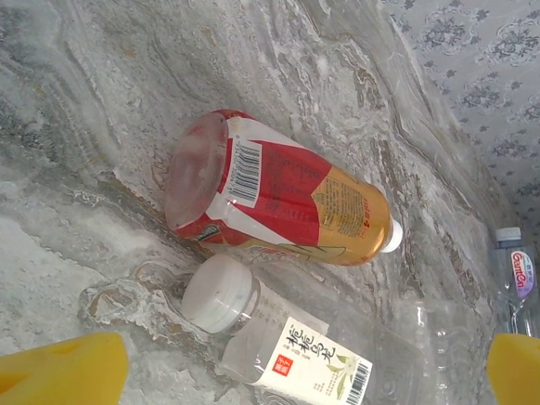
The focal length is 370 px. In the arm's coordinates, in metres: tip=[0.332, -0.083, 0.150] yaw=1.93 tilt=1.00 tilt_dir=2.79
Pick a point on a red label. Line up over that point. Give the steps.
Red label: pixel (278, 193)
Going straight down, the gripper lands at: (122, 330)
Gap right in the image ≈ 0.046 m
Gap up in the image ≈ 0.068 m
Image right, in the arm's axes = (cos(yaw), sin(yaw)) = (cos(1.93), sin(1.93)) = (-0.352, 0.936)
Image up, in the arm's axes = (-sin(yaw), cos(yaw)) = (-0.936, -0.352)
Move = gap right · image right + gap up · image up = 0.046 · (-0.352, 0.936) + 0.068 · (-0.936, -0.352) = (-0.080, 0.019) m
Goal = tip + move = (0.332, -0.083) + (-0.080, 0.019) = (0.252, -0.064) m
Length of the move = √((-0.080)² + 0.019²) = 0.082 m
Lined up already (within 0.02 m)? 0.082 ≥ 0.02, so no
